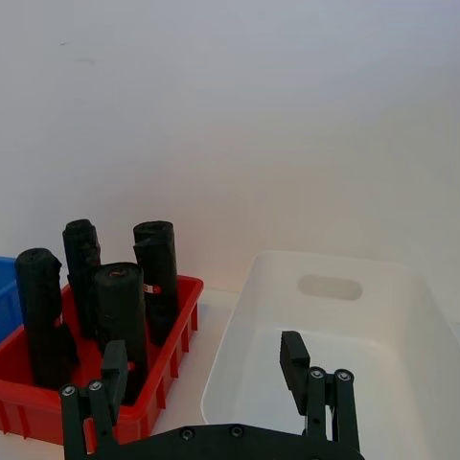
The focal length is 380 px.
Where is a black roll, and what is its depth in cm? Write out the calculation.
Pixel: (53, 352)
Edge pixels: (24, 323), (61, 316)
Apparent size = √((61 - 24)² + (323 - 316)²) = 38 px
Actual size ≈ 3.7 cm
Distance from the camera = focal length · actual size / apparent size = 380 · 3.7 / 38 = 37.0 cm
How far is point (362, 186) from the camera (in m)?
0.504
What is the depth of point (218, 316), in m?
0.558
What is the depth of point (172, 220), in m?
0.605
